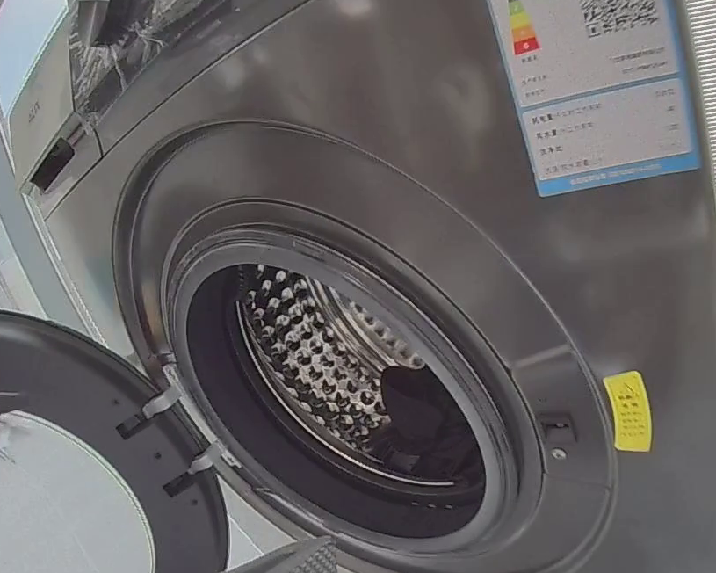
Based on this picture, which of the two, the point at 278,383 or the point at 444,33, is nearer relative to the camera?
the point at 444,33

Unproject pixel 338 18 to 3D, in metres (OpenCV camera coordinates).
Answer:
(-0.015, -0.117, 0.194)

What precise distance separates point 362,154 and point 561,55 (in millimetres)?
103

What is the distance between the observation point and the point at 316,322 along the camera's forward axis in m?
0.566

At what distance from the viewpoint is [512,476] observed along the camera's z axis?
0.275 metres

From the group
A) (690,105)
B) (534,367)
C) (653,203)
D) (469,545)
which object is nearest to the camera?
(690,105)

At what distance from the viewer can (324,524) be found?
1.514ft

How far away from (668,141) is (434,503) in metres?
0.388

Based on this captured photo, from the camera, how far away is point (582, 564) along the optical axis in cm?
27.6

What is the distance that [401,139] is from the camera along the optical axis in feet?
0.671

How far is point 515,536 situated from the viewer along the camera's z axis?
0.306 metres

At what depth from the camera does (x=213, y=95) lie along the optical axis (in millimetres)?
257

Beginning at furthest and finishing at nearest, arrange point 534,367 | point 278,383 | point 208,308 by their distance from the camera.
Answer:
point 278,383
point 208,308
point 534,367

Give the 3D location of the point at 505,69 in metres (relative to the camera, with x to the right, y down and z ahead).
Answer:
(0.052, -0.086, 0.164)

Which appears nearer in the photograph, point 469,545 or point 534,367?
point 534,367

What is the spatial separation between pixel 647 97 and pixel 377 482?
45.2 cm

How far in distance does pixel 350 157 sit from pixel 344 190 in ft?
0.064

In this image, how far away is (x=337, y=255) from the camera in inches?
10.57

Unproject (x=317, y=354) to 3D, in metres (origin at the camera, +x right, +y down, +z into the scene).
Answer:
(-0.050, 0.080, 0.561)

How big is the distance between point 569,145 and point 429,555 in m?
0.379

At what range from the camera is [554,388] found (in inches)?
8.78

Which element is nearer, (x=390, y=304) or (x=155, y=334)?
(x=390, y=304)

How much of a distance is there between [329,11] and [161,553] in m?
0.527
